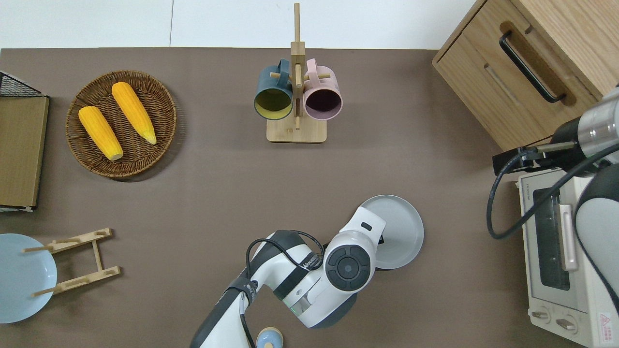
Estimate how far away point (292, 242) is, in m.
0.574
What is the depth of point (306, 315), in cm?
54.4
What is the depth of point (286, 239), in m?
0.571
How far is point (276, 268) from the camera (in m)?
0.550
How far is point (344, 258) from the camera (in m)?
0.509
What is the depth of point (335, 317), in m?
0.545
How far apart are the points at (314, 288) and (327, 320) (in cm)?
5.7
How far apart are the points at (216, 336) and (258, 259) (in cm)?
13.8
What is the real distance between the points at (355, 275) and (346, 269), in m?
0.015
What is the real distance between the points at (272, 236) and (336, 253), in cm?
12.7
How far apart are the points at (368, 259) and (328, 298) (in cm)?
8.9
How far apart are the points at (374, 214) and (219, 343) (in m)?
0.363
